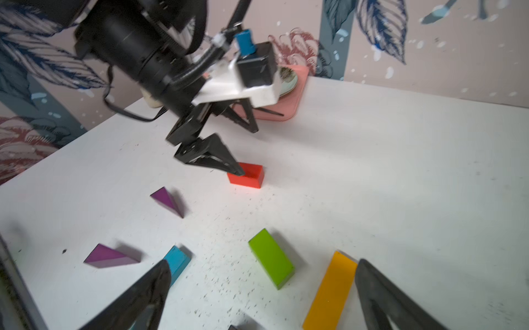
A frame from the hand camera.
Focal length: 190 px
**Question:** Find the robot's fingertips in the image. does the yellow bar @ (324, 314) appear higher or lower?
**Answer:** Lower.

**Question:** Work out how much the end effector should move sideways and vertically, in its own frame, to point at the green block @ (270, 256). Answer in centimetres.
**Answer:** Right 0.9 centimeters, then down 11.4 centimeters.

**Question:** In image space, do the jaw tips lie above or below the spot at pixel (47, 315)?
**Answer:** Above.

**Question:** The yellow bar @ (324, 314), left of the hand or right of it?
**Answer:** Right.

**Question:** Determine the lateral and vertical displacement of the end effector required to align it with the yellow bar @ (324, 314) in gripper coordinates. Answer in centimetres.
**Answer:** Right 6.6 centimeters, then down 14.1 centimeters.

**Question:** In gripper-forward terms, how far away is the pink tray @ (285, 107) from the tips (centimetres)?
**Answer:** Around 42.6 centimeters.

